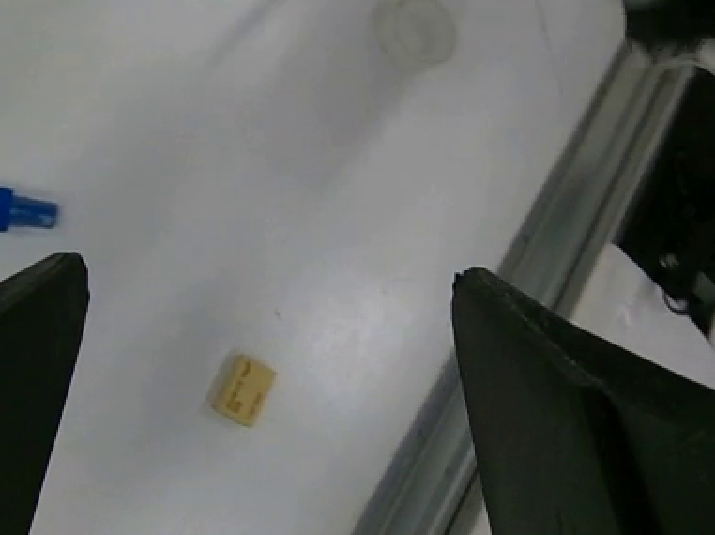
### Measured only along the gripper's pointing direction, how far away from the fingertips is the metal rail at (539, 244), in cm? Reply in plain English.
Along the gripper's pointing direction, the metal rail at (539, 244) lies ahead of the fingertips by 22.1 cm.

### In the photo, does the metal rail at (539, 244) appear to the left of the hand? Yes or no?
No.

